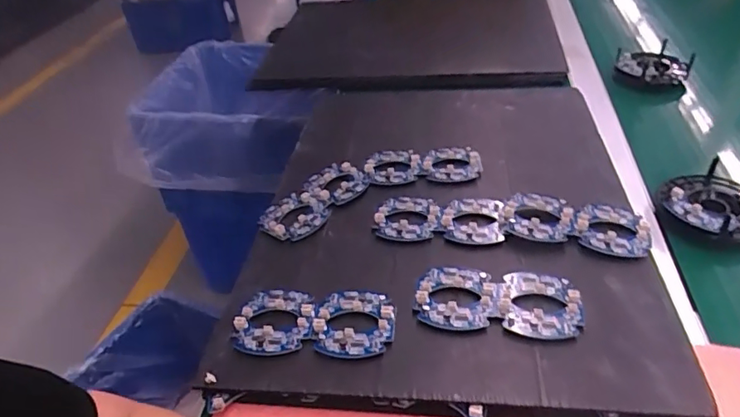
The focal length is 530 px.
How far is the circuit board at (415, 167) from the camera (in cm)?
58.8
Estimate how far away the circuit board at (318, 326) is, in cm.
42.3
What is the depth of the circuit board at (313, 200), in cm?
55.4
